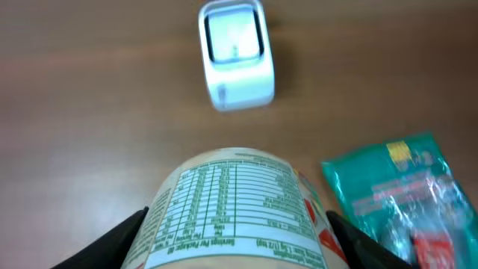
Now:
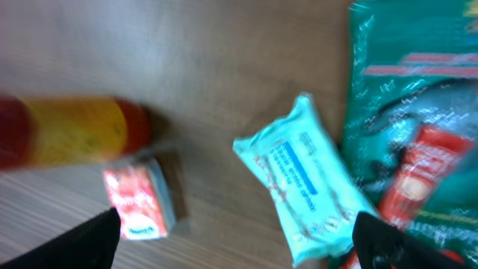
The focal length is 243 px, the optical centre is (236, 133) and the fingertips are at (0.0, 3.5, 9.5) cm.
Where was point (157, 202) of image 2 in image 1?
out of view
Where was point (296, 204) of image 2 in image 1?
out of view
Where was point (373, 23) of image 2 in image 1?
[339, 172]
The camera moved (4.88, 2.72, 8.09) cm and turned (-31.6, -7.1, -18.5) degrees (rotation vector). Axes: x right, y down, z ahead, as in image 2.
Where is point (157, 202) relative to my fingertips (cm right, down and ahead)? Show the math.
Match in image 1: out of view, so can't triangulate
Depth by eye: about 22.8 cm
Right of the camera = (x - centre x) * depth / focal length = (157 - 236) * 22.8 / 243 = -7.4 cm
Down from the camera = (y - centre y) * depth / focal length = (202 - 133) * 22.8 / 243 = 6.5 cm
Offset = (right, down, depth) - fingertips = (-7.4, 6.5, 22.8) - (0.0, 3.5, 9.5) = (-7.4, 3.0, 13.3) cm
Between the fingers? no
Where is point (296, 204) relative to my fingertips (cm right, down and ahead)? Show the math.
Match in image 1: out of view, so can't triangulate
Depth by eye: about 20.0 cm
Right of the camera = (x - centre x) * depth / focal length = (296 - 236) * 20.0 / 243 = 4.9 cm
Down from the camera = (y - centre y) * depth / focal length = (204 - 133) * 20.0 / 243 = 5.8 cm
Offset = (right, down, depth) - fingertips = (4.9, 5.8, 20.0) - (0.0, 3.5, 9.5) = (4.9, 2.3, 10.5) cm
Between the fingers? no
